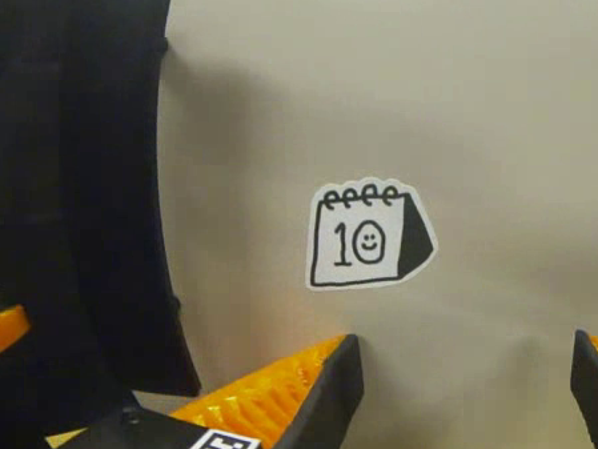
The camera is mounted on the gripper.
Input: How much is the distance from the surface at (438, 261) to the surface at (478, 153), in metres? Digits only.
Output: 0.049
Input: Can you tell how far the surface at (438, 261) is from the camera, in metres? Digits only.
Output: 0.155
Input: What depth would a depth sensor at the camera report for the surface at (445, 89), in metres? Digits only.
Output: 0.141
